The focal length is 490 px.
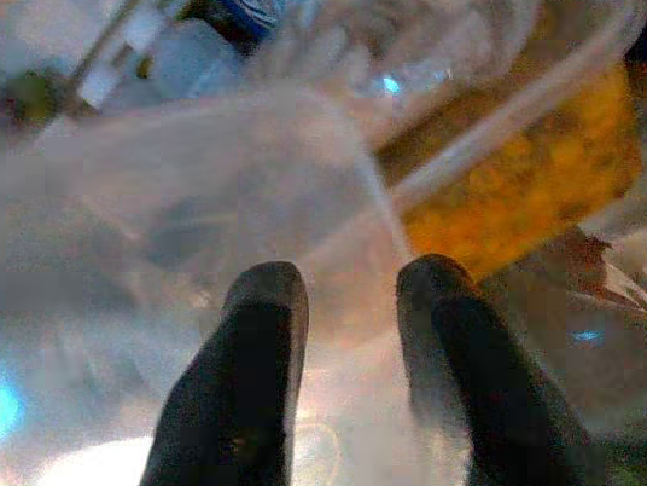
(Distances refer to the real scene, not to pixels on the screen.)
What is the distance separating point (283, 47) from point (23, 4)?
0.621 feet

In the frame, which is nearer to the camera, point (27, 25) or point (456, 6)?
point (456, 6)

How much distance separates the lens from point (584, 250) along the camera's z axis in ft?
0.675

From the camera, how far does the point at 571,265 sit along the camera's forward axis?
21.7 cm

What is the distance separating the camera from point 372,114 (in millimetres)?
134

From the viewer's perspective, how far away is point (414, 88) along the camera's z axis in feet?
0.427

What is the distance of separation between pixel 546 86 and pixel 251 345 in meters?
0.102

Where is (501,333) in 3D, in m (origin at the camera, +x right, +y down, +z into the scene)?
(0.026, 0.013, 0.071)

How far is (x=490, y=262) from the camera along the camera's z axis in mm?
171

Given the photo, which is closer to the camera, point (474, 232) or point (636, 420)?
point (474, 232)

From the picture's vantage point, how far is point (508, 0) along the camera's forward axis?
0.124m

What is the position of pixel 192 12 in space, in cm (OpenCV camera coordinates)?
(-7.0, -12.3, 26.0)

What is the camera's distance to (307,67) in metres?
0.147

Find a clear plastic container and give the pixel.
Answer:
[207, 192]

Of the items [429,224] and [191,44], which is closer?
[429,224]

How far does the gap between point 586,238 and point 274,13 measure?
0.548 feet

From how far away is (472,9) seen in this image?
0.418 ft

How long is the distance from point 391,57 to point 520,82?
0.112ft
